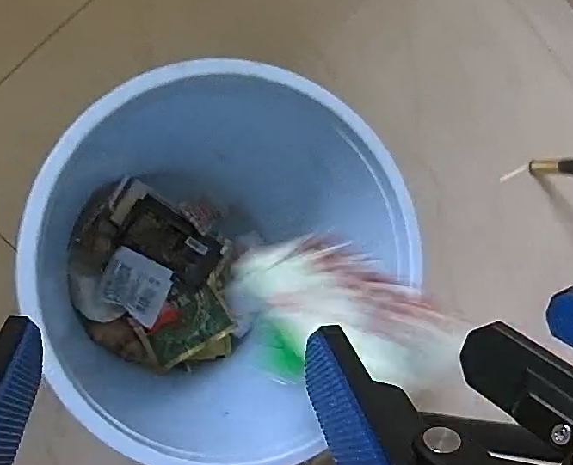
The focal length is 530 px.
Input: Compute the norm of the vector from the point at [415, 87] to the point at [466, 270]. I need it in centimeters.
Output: 21.4 cm
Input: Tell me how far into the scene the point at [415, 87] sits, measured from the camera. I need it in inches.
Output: 23.2 in
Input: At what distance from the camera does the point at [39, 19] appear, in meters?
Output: 0.437 m
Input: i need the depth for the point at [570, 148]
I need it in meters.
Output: 0.686 m
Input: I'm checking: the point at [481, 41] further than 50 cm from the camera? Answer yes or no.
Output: yes
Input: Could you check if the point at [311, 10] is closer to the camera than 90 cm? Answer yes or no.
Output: yes
